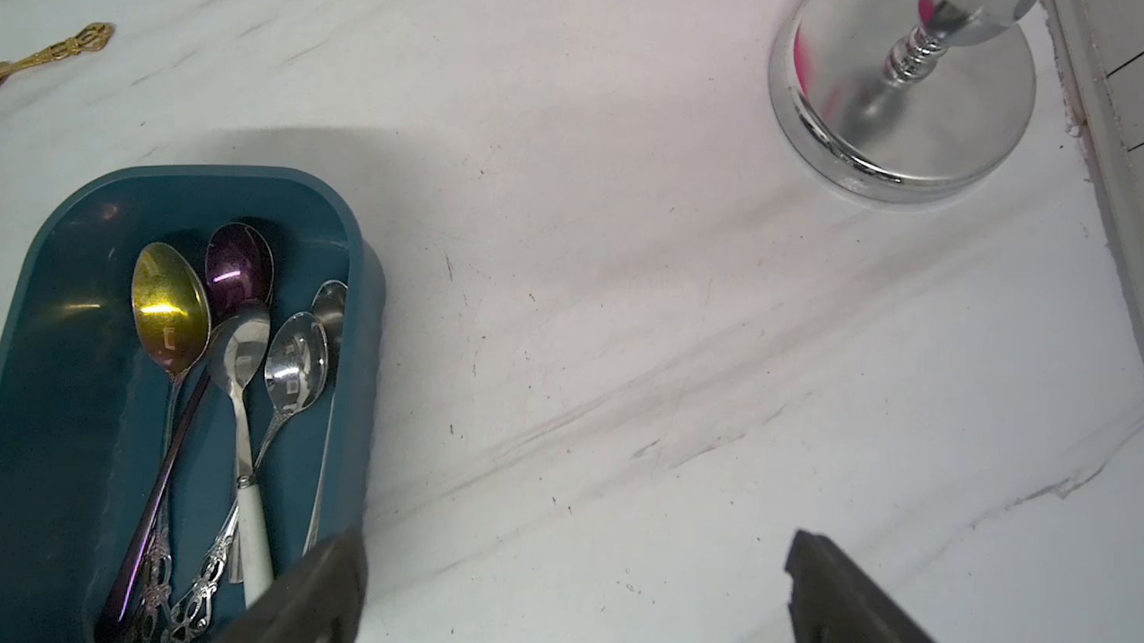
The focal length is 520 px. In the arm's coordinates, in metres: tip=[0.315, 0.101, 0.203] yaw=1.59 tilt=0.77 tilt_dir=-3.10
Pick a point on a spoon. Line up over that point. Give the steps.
Spoon: pixel (170, 308)
Where the gripper would land: (583, 485)
Gap right in the image ≈ -0.220 m
Gap up in the image ≈ 0.082 m
Image right, in the arm's axes = (cos(yaw), sin(yaw)) = (cos(1.59), sin(1.59)) = (-0.019, 1.000)
Image up, in the arm's axes = (-sin(yaw), cos(yaw)) = (-1.000, -0.019)
Move = gap right * image right + gap up * image up = -0.220 * (-0.019, 1.000) + 0.082 * (-1.000, -0.019) = (-0.078, -0.222) m
Goal = tip + move = (0.315, 0.101) + (-0.078, -0.222) = (0.237, -0.121) m
Length of the move = sqrt((-0.078)^2 + (-0.222)^2) = 0.235 m
Lined up before moving (within 0.02 m)? 0.235 >= 0.02, so no
